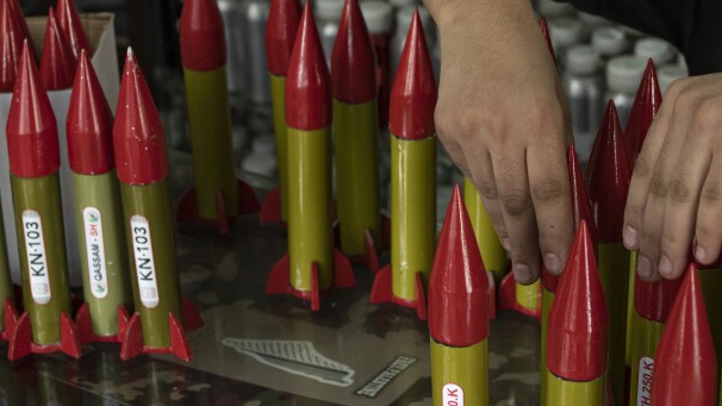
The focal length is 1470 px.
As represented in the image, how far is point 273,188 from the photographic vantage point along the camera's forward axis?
1549mm

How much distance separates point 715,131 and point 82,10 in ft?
7.02

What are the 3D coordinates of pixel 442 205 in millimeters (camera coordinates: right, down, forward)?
(142, 4, 2543)

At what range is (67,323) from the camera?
4.27 feet

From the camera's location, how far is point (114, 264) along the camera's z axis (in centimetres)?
129

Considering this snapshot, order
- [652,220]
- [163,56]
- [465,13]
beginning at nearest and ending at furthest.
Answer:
[652,220]
[465,13]
[163,56]

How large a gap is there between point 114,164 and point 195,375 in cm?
19

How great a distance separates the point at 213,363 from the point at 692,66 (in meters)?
0.69

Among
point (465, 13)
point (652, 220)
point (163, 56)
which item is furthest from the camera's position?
point (163, 56)

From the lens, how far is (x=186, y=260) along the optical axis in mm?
1450

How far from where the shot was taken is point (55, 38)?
1.33m

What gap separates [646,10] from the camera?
1.64 meters

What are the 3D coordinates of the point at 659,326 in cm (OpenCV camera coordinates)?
(21, 9, 104)

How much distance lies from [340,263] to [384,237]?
0.08m

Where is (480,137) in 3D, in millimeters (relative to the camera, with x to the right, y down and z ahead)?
(88, -48, 1076)

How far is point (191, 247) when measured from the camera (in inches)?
58.1

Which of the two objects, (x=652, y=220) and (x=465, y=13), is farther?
(x=465, y=13)

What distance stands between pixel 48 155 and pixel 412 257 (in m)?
0.33

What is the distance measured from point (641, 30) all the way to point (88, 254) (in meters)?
0.73

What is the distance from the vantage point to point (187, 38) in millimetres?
1409

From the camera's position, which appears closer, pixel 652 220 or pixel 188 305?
pixel 652 220

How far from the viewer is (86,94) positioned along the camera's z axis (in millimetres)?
1234
